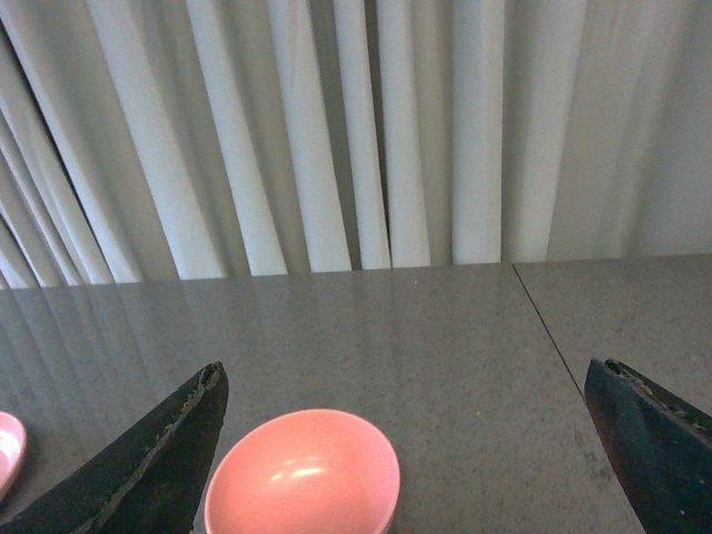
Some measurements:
Depth comparison of the spot at (590, 52) and the spot at (52, 205): the farther is the spot at (52, 205).
The camera is separated from the spot at (124, 258) by 74 cm.
Comparing how far the spot at (80, 320) and the spot at (448, 460) are from the camera, the farther is the spot at (80, 320).
In camera coordinates, the spot at (611, 22) has a depth of 56 cm.
From the viewpoint of this photo, the spot at (633, 60) is 58 cm away.
Going straight from the spot at (611, 22) to the spot at (52, 205) covers 83 cm.
The vector from the spot at (80, 320) to the spot at (590, 52) has a length of 80 cm.
